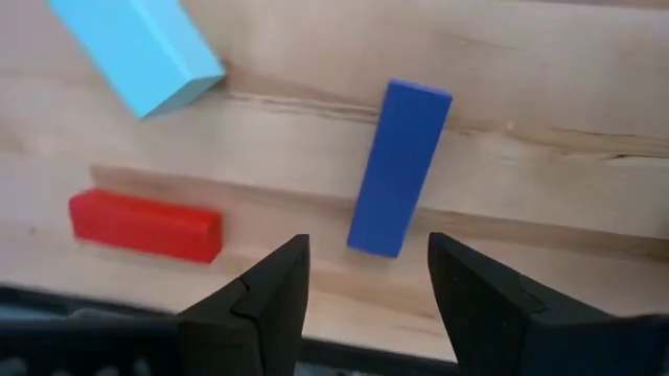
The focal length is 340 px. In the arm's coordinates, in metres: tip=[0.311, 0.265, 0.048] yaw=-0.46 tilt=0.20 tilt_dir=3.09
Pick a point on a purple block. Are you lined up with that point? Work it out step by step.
Purple block: pixel (399, 167)
Spot straight below the gripper: (385, 185)
Gap right in the image ≈ 0.005 m
Gap up in the image ≈ 0.009 m
Image right, in the arm's axes = (cos(yaw), sin(yaw)) = (cos(-0.46), sin(-0.46)) = (0.896, -0.444)
Image up, in the arm's axes = (-sin(yaw), cos(yaw)) = (0.444, 0.896)
Move = gap right × image right + gap up × image up = 0.005 × (0.896, -0.444) + 0.009 × (0.444, 0.896) = (0.008, 0.006) m
New position = tip + move = (0.311, 0.265) + (0.008, 0.006) = (0.319, 0.271) m
Distance to move = √(0.008² + 0.006²) = 0.010 m
Lined up (within 0.02 m)? 0.010 < 0.02, so yes
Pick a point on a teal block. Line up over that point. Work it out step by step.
Teal block: pixel (136, 52)
Spot straight below the gripper: (385, 185)
Gap right in the image ≈ -0.091 m
Gap up in the image ≈ 0.056 m
Image right, in the arm's axes = (cos(yaw), sin(yaw)) = (cos(-0.46), sin(-0.46)) = (0.896, -0.444)
Image up, in the arm's axes = (-sin(yaw), cos(yaw)) = (0.444, 0.896)
Move = gap right × image right + gap up × image up = -0.091 × (0.896, -0.444) + 0.056 × (0.444, 0.896) = (-0.057, 0.091) m
New position = tip + move = (0.311, 0.265) + (-0.057, 0.091) = (0.254, 0.356) m
Distance to move = √((-0.057)² + 0.091²) = 0.107 m
Lined up to begin with (within 0.02 m)? 0.107 ≥ 0.02, so no
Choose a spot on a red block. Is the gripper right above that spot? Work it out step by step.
Red block: pixel (146, 226)
Spot straight below the gripper: (385, 185)
Gap right in the image ≈ -0.118 m
Gap up in the image ≈ -0.027 m
Image right, in the arm's axes = (cos(yaw), sin(yaw)) = (cos(-0.46), sin(-0.46)) = (0.896, -0.444)
Image up, in the arm's axes = (-sin(yaw), cos(yaw)) = (0.444, 0.896)
Move = gap right × image right + gap up × image up = -0.118 × (0.896, -0.444) + (-0.027) × (0.444, 0.896) = (-0.118, 0.028) m
New position = tip + move = (0.311, 0.265) + (-0.118, 0.028) = (0.193, 0.293) m
Distance to move = √((-0.118)² + 0.028²) = 0.121 m
Lined up (within 0.02 m)? 0.121 ≥ 0.02, so no
